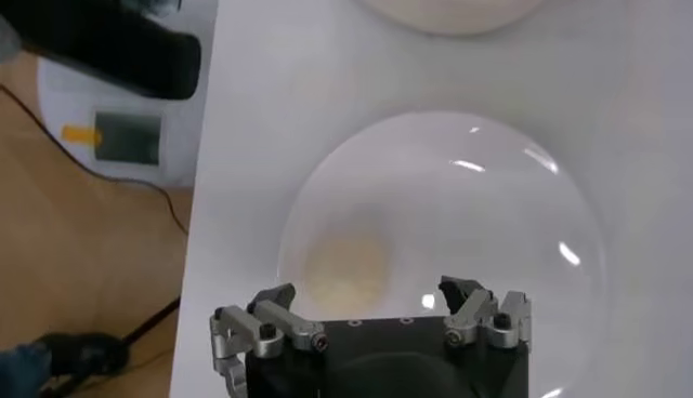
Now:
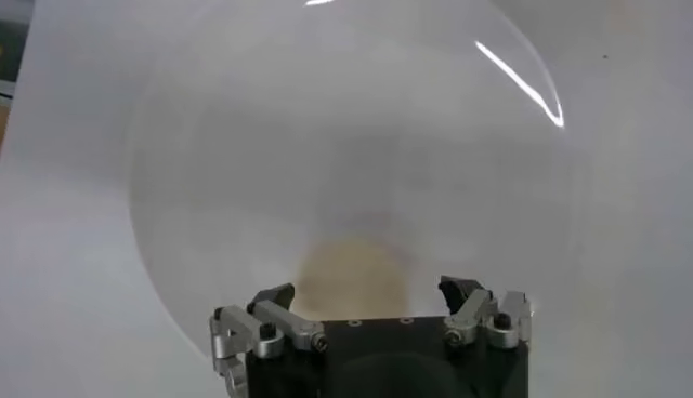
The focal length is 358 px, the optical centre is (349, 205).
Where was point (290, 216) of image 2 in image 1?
[383, 306]
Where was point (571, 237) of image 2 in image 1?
[596, 306]
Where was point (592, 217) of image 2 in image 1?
[613, 289]
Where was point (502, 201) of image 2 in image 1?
[540, 283]
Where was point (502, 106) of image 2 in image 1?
[535, 210]
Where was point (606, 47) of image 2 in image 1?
[615, 152]
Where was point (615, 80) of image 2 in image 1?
[624, 178]
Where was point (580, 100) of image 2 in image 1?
[596, 197]
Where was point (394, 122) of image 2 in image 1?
[453, 230]
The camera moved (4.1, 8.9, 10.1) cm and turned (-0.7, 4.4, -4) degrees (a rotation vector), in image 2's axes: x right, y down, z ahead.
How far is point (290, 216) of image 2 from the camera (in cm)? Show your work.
Match in image 1: (383, 306)
Lens distortion: small
Without the rotation = (383, 306) rotated by (0.7, -4.4, 4) degrees = (348, 302)
Shift in y = 302 - 216 = 86 px
Pixels from centre = 302 - 205 = 97 px
Depth = (focal length * move down - pixels from centre * move ahead) / shift = (358 * 8.9 - 97 * 10.1) / 86 = (3186.2 - 979.7) / 86 = 2206.5 / 86 = 25.7 cm
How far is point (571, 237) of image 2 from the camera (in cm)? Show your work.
Match in image 1: (596, 306)
Lens distortion: small
Without the rotation = (596, 306) rotated by (0.7, -4.4, 4) degrees = (550, 312)
Shift in y = 312 - 237 = 75 px
Pixels from centre = 312 - 205 = 107 px
Depth = (focal length * move down - pixels from centre * move ahead) / shift = (358 * 8.9 - 107 * 10.1) / 75 = (3186.2 - 1080.7) / 75 = 2105.5 / 75 = 28.1 cm
